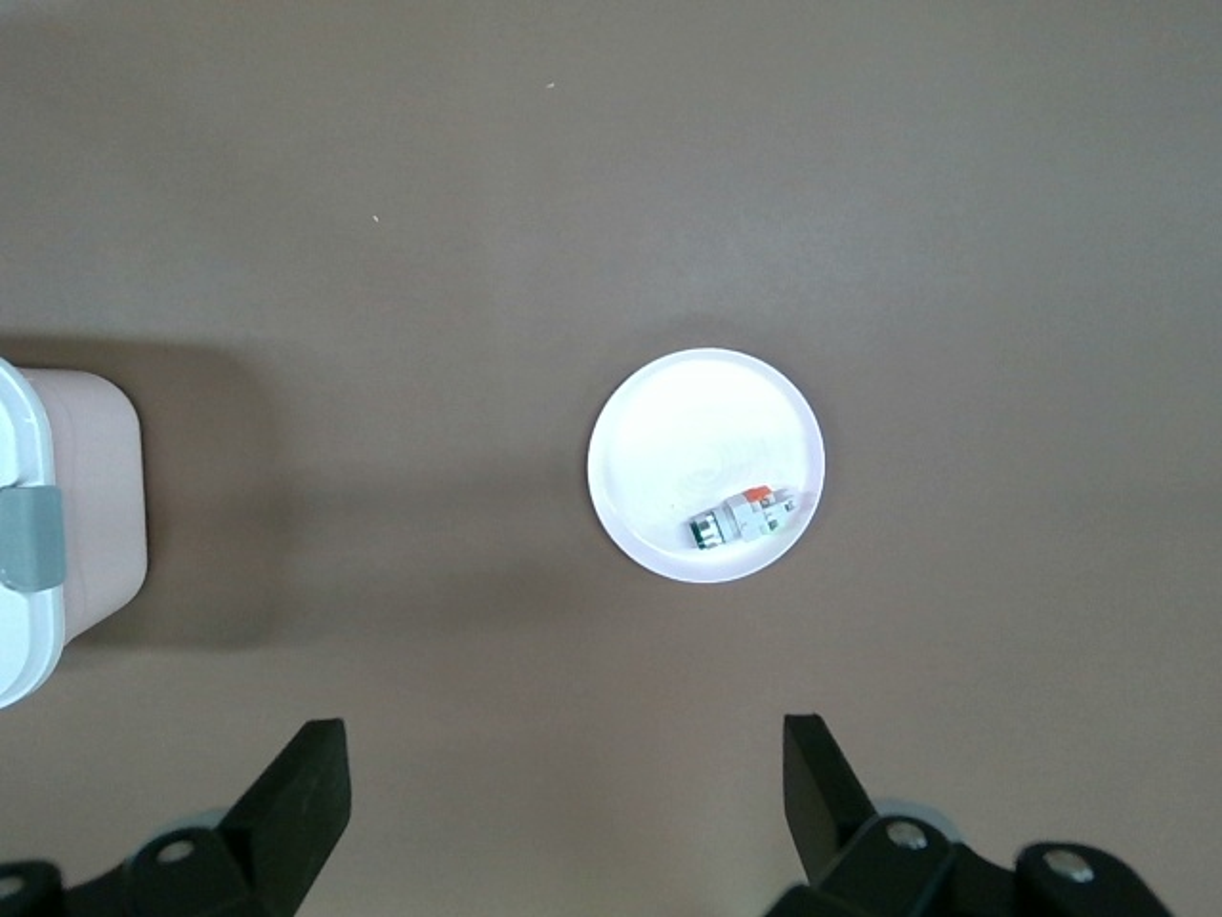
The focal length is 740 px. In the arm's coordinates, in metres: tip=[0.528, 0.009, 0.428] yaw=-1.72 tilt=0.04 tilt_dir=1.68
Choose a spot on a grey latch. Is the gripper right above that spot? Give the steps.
Grey latch: at (31, 511)
Going straight down, the gripper lands at: (616, 468)
Offset right in the image: about -0.352 m
Offset up in the image: about -0.001 m
Image right, in the arm's axes = (cos(yaw), sin(yaw)) = (cos(-1.72), sin(-1.72)) = (-0.149, -0.989)
Image up, in the arm's axes = (-sin(yaw), cos(yaw)) = (0.989, -0.149)
Move = offset right * image right + offset up * image up = -0.352 * (-0.149, -0.989) + (-0.001) * (0.989, -0.149) = (0.051, 0.348) m
Goal = tip + move = (0.528, 0.009) + (0.051, 0.348) = (0.579, 0.357) m
Length of the move = sqrt(0.051^2 + 0.348^2) = 0.352 m
Lined up (within 0.02 m)? 0.352 >= 0.02, so no
